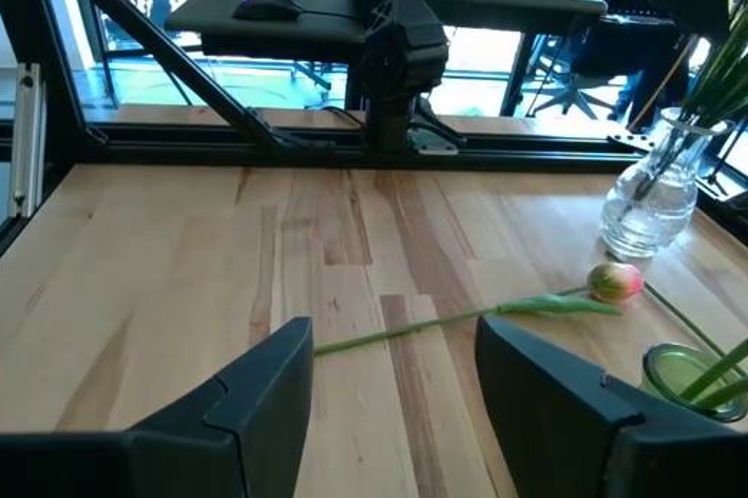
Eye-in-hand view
1. is the thin stem at <715, 375> too far away for the fingertips if they can only reach 0.07 m? Return JSON.
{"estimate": true}
2. to avoid bumping into the green vase at <674, 364>, should the gripper go left or right? Return JSON.
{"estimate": "left"}
